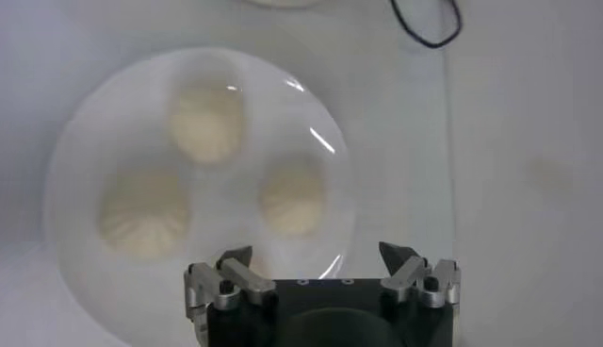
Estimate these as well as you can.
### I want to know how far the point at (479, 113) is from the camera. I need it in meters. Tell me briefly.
The point at (479, 113) appears at a camera distance of 0.482 m.

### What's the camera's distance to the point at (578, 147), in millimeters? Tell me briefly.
The depth of the point at (578, 147) is 374 mm.

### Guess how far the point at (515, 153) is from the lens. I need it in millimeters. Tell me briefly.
The z-distance from the camera to the point at (515, 153) is 436 mm.

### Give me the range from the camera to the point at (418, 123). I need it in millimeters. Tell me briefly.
The point at (418, 123) lies at roughly 494 mm from the camera.

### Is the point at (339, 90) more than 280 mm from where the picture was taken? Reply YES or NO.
YES

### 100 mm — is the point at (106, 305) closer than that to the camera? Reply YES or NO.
NO

